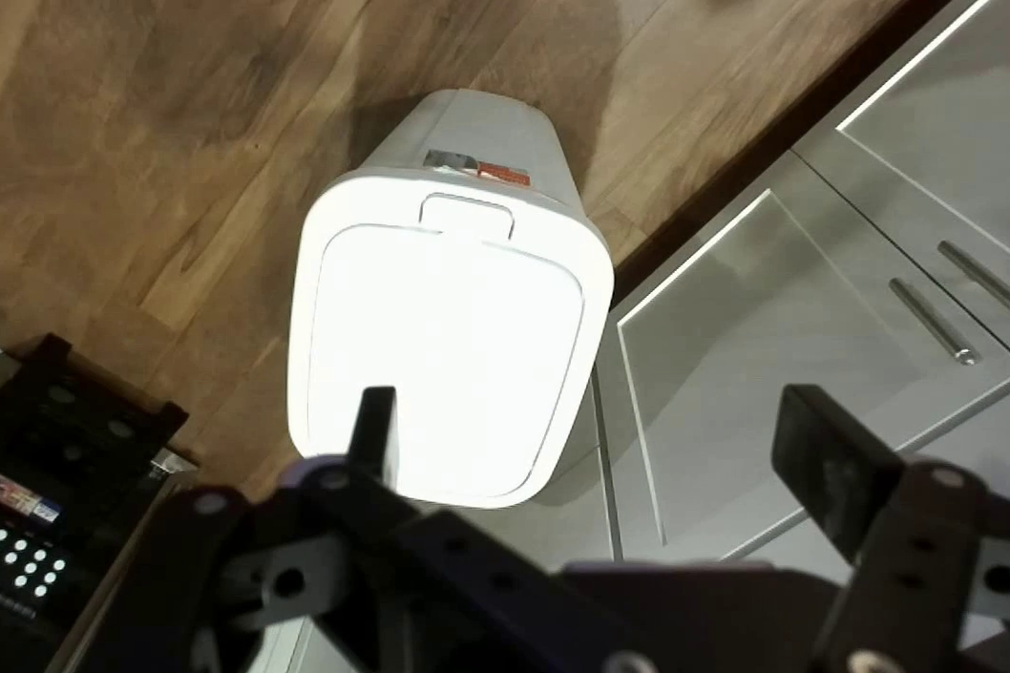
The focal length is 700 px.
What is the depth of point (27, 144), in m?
1.28
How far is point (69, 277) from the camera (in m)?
1.42
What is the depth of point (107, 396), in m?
1.54
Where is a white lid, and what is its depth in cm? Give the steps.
Pixel: (446, 353)
Endpoints: (292, 312), (590, 363)
Apparent size = √((590 - 292)² + (363 - 312)²) = 302 px
True size ≈ 31.2 cm
Distance = focal length × true size / apparent size = 700 × 31.2 / 302 = 72.3 cm
